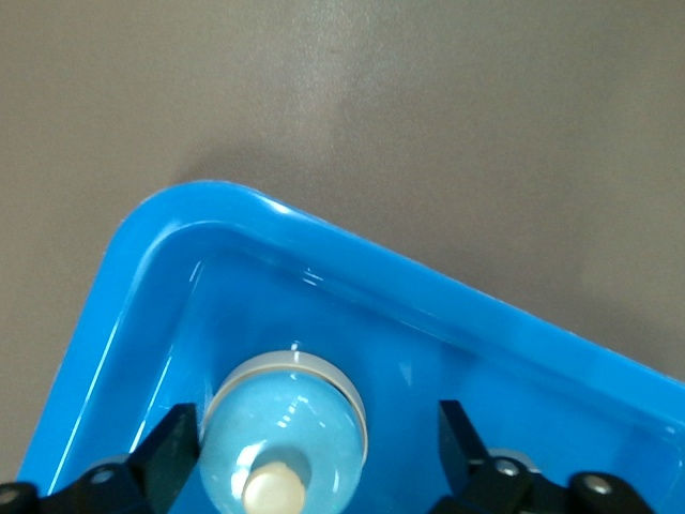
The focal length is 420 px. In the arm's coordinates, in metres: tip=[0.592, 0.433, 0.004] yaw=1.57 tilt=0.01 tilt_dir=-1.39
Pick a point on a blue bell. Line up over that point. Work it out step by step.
Blue bell: pixel (287, 428)
Going straight down, the gripper lands at: (317, 409)
Gap right in the picture ~ -0.008 m
Gap up in the picture ~ 0.007 m (as if seen from straight overhead; perspective puts the point's pixel below the landing spot)
Picture right, in the arm's axes = (cos(yaw), sin(yaw)) = (cos(1.57), sin(1.57)) = (0.001, 1.000)
Picture up, in the arm's axes = (-sin(yaw), cos(yaw)) = (-1.000, 0.001)
Move = gap right * picture right + gap up * picture up = -0.008 * (0.001, 1.000) + 0.007 * (-1.000, 0.001) = (-0.007, -0.008) m
New position = tip + move = (0.592, 0.433) + (-0.007, -0.008) = (0.585, 0.425) m
Distance to move = sqrt((-0.007)**2 + (-0.008)**2) = 0.011 m
Lined up before moving (within 0.02 m)? 0.011 < 0.02, so yes
